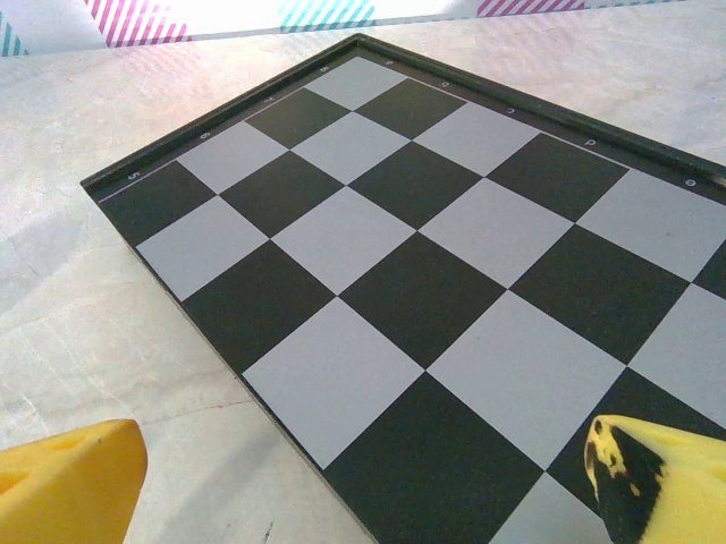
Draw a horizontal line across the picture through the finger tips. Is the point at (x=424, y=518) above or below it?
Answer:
below
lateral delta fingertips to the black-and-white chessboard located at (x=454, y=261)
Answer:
right by 3.2cm
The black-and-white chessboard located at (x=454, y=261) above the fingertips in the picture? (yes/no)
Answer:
yes
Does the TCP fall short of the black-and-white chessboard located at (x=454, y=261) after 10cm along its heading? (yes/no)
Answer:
no
